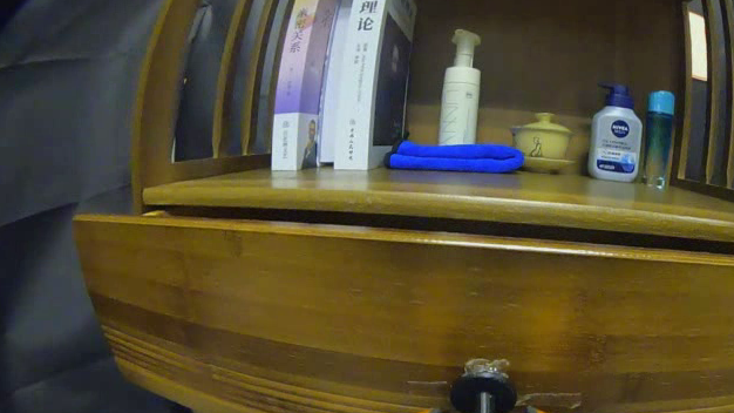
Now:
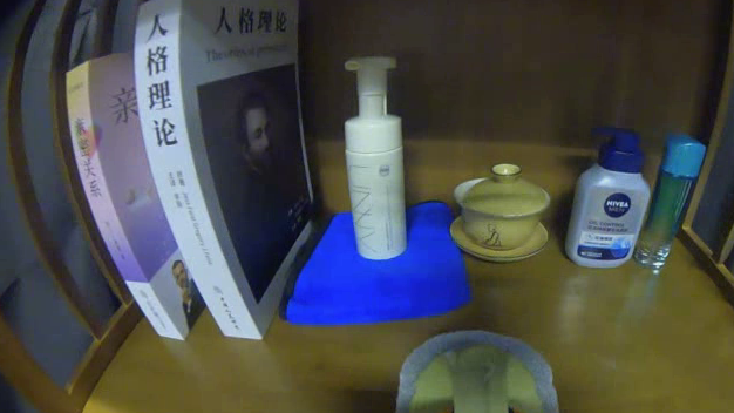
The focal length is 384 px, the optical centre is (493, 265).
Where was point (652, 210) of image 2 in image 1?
[646, 140]
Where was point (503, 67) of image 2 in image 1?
[541, 63]
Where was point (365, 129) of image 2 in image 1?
[459, 70]
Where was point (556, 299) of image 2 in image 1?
[583, 180]
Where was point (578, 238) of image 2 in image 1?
[596, 155]
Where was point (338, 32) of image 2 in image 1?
[435, 34]
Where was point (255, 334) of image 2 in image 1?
[362, 166]
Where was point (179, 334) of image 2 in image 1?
[292, 166]
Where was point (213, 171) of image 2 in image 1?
[379, 55]
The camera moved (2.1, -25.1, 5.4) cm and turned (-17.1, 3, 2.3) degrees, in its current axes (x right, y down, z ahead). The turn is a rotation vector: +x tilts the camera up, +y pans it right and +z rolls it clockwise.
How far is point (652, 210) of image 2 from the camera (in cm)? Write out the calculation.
In image 1: (646, 140)
Lens distortion: too large to triangulate
Depth ≈ 31.8 cm
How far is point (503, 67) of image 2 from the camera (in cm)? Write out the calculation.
In image 1: (541, 63)
Lens distortion: too large to triangulate
Depth ≈ 30.4 cm
